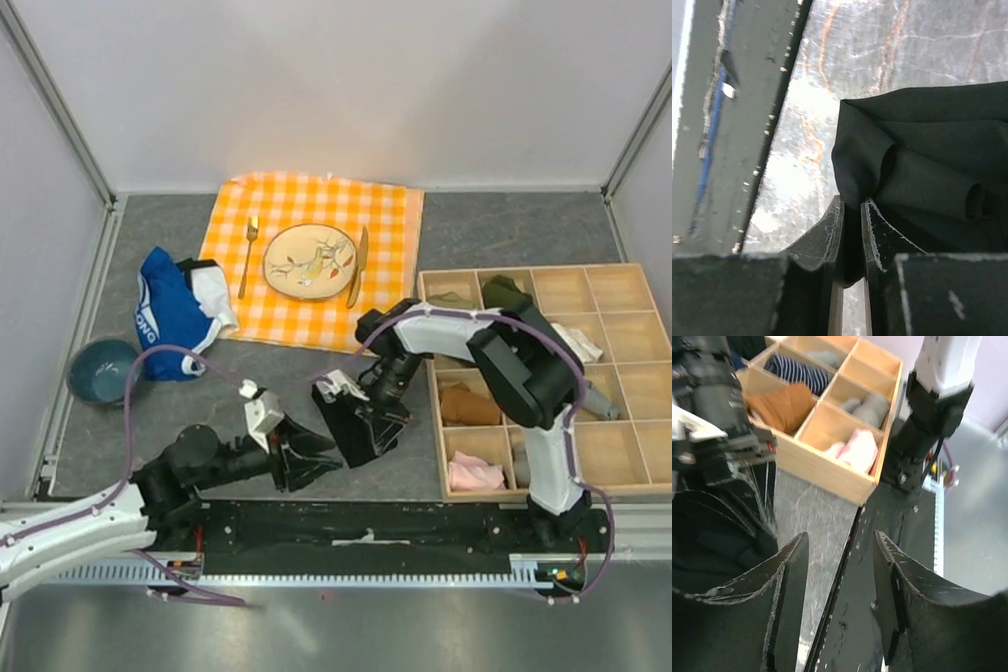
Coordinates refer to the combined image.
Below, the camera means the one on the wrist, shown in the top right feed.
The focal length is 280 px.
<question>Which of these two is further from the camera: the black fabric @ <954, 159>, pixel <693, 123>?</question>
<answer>Pixel <693, 123> is deeper.</answer>
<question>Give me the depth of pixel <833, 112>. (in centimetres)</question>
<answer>The camera is 16.3 cm from pixel <833, 112>.</answer>
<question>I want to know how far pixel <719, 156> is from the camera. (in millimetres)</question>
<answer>That's 237 mm.</answer>
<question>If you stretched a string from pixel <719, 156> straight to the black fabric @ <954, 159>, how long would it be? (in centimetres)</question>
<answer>~18.8 cm</answer>
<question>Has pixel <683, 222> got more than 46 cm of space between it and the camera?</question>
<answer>nope</answer>
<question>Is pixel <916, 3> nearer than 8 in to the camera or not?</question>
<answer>yep</answer>
